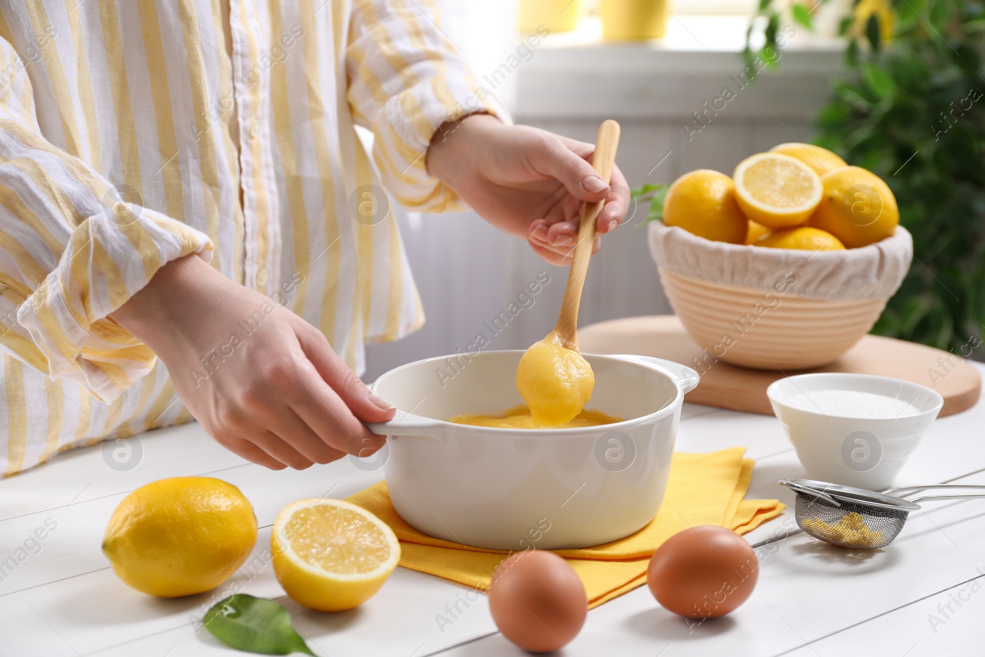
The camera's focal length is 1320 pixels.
* **the whole yellow lemon at (180, 536) real width:** 63 mm
* **the white bowl of sugar at (853, 423) real width:** 99 mm
* **deeper of the whole yellow lemon at (180, 536) and the white bowl of sugar at (853, 423):** the white bowl of sugar
* **farther object (the woven basket bowl at (768, 323) | the wooden spoon at (558, 350)):** the woven basket bowl
